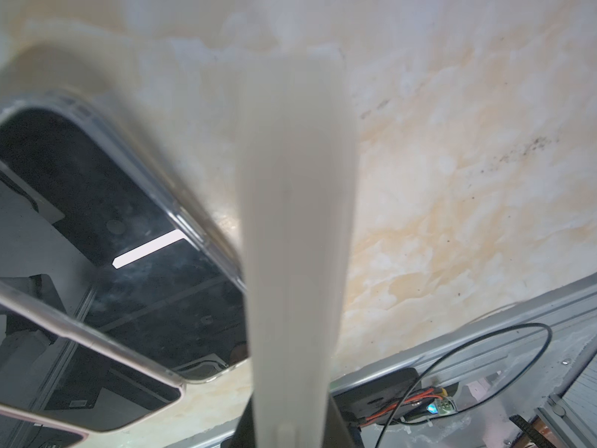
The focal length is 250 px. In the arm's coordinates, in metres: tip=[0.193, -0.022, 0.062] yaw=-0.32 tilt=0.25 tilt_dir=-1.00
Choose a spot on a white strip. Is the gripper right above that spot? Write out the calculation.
White strip: at (176, 235)
Going straight down, the gripper lands at: (274, 279)
Error right in the picture ~ -0.041 m
Error up in the picture ~ 0.035 m
Picture right, in the arm's axes = (cos(yaw), sin(yaw)) = (cos(-0.32), sin(-0.32)) = (0.949, -0.315)
Picture up, in the arm's axes = (-sin(yaw), cos(yaw)) = (0.315, 0.949)
Move = error right * picture right + error up * picture up = -0.041 * (0.949, -0.315) + 0.035 * (0.315, 0.949) = (-0.028, 0.046) m
Goal = tip + move = (0.193, -0.022) + (-0.028, 0.046) = (0.165, 0.024) m
Length of the move = sqrt((-0.028)**2 + 0.046**2) = 0.054 m
Lined up (within 0.02 m)? 0.054 >= 0.02, so no
